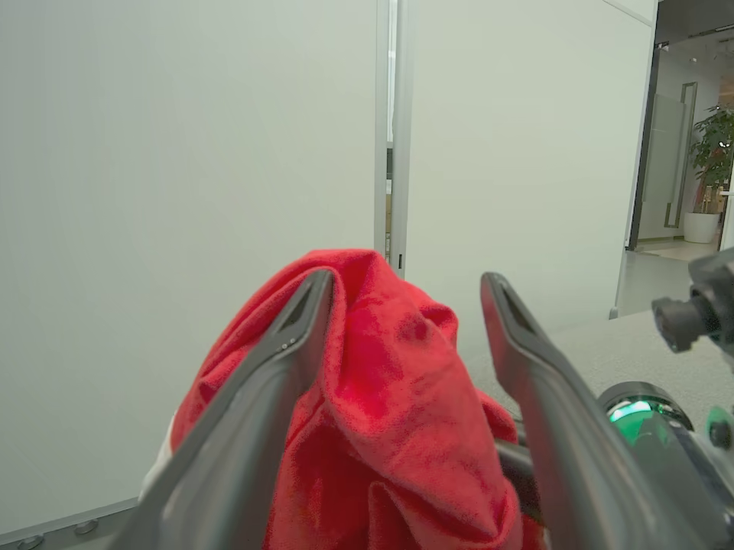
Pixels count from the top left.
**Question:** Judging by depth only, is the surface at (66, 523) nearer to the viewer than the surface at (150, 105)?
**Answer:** No.

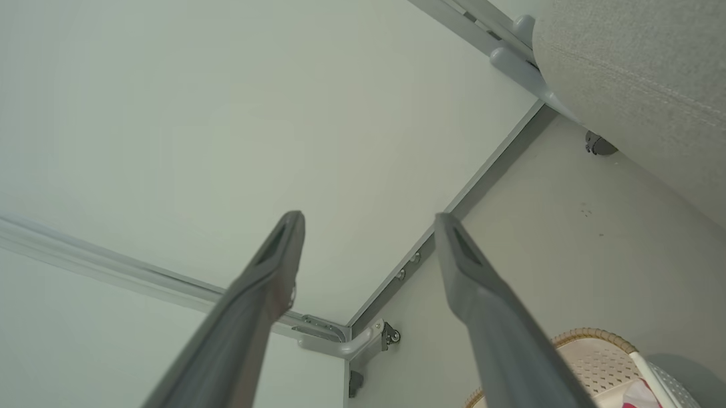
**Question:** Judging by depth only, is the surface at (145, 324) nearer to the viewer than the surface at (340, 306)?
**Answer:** Yes.

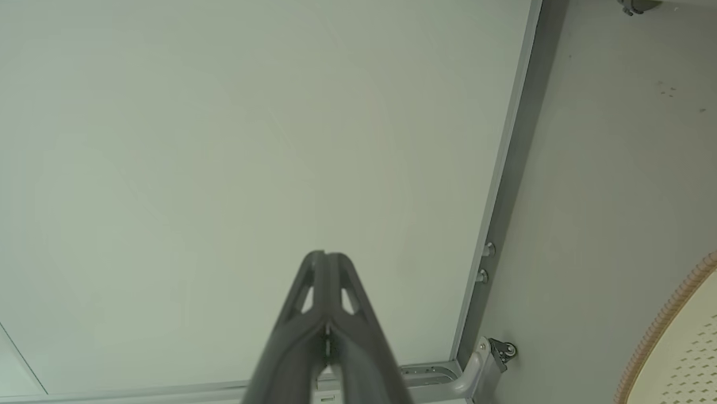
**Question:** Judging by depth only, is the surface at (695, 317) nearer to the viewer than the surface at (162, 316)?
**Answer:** Yes.

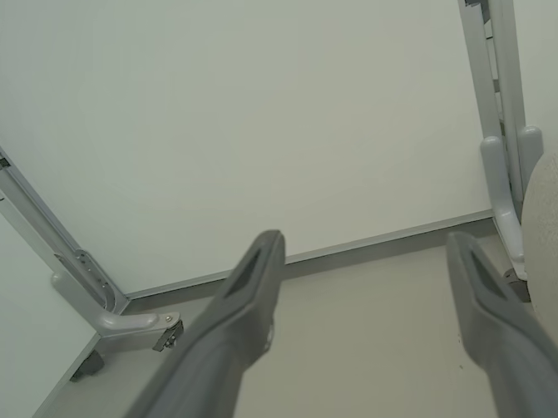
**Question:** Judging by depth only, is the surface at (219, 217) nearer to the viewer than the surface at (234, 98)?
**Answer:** No.

